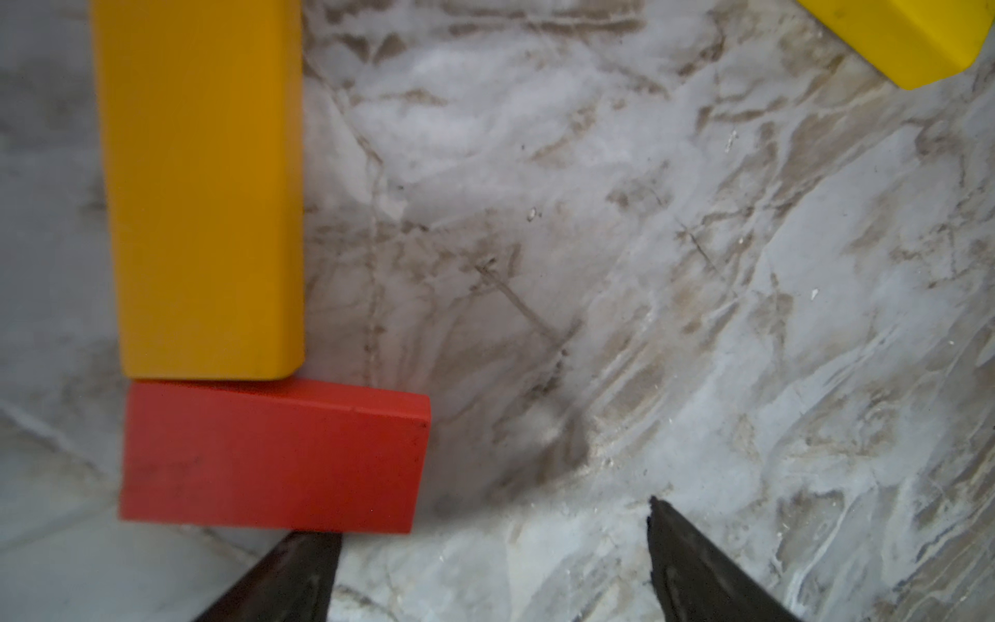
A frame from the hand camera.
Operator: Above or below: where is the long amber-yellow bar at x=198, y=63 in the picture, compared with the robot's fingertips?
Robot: Above.
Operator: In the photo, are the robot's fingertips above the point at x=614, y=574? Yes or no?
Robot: Yes.
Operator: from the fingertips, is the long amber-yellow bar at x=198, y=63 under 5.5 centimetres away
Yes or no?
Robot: No.
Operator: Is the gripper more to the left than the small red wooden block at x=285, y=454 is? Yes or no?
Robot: No.
